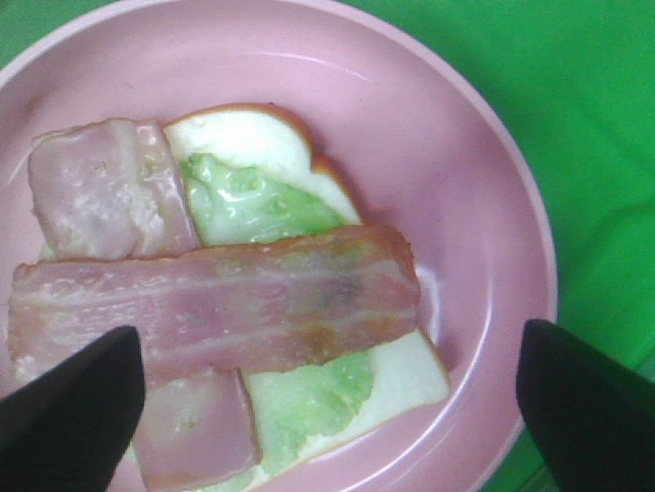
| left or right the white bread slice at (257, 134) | Left. |
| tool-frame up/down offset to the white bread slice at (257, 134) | 0.04 m up. |
